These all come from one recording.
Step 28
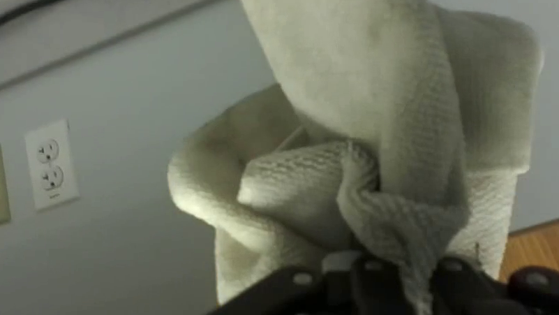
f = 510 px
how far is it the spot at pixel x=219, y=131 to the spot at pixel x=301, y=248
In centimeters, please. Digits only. 5.1
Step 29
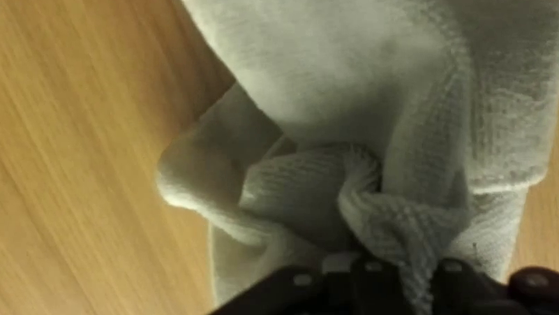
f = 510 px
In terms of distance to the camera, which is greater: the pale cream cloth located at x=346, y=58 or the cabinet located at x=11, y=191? cabinet
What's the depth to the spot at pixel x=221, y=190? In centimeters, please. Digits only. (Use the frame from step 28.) 16.1
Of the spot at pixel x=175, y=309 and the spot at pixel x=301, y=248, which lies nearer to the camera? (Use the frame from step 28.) spot at pixel x=301, y=248
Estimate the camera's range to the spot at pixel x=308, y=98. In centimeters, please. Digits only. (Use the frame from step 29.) 16.2
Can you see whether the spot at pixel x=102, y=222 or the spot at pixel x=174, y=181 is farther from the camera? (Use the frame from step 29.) spot at pixel x=102, y=222
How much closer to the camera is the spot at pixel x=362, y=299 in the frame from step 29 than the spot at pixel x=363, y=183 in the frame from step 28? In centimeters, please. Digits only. 3.6
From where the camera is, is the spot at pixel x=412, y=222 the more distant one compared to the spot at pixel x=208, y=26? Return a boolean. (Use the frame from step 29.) false
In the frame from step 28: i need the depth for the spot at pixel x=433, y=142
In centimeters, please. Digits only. 13.5
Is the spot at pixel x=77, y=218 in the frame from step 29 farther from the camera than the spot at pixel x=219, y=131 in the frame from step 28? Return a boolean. true
